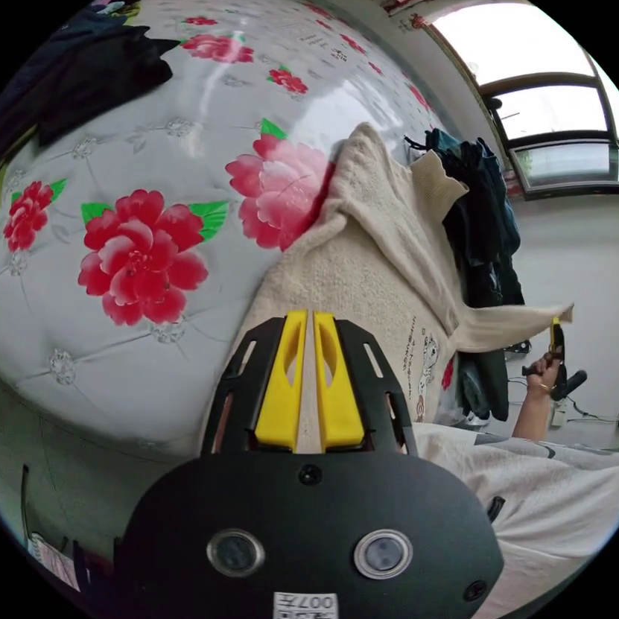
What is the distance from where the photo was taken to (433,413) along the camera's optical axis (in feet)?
1.358

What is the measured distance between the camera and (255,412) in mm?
66

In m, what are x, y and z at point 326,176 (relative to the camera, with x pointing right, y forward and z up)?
(0.022, 0.249, 0.179)

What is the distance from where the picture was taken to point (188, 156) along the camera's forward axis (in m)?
0.152

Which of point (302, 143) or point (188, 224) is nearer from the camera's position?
point (188, 224)

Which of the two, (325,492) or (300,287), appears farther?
(300,287)

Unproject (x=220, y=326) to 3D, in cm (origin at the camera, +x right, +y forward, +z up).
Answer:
(-7.8, 17.4, -1.5)

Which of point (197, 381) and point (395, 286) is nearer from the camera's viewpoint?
point (197, 381)

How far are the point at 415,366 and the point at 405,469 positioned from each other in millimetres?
346

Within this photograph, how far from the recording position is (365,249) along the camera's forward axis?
0.263 meters

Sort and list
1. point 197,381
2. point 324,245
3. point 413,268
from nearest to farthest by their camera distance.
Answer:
1. point 197,381
2. point 324,245
3. point 413,268

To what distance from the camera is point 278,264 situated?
0.188m

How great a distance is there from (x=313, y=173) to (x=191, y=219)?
0.539 feet

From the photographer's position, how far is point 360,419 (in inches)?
2.58

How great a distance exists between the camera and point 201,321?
0.541 ft

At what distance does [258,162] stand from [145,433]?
0.289 metres

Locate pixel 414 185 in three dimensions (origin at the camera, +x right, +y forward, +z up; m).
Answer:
(0.227, 0.374, 0.272)

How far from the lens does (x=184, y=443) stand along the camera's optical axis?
14.7 centimetres

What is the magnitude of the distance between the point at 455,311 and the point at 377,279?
298mm

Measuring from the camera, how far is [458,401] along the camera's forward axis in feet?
1.920

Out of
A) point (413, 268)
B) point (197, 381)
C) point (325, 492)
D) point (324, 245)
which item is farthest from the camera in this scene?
point (413, 268)

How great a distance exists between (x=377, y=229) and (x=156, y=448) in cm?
34.3

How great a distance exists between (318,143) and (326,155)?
0.072 feet
